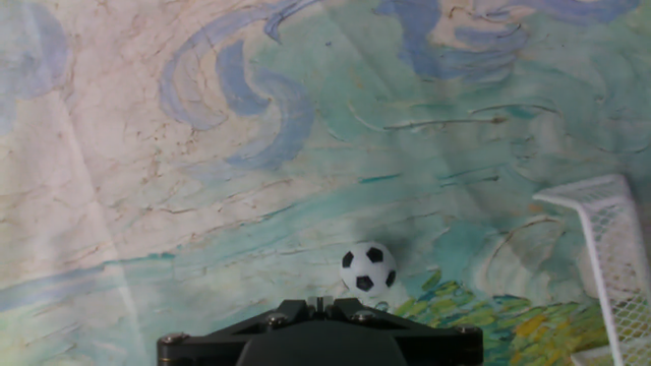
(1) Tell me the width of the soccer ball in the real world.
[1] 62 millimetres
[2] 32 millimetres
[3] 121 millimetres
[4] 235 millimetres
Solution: 2
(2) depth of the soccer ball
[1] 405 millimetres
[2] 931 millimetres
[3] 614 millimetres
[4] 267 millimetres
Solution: 4
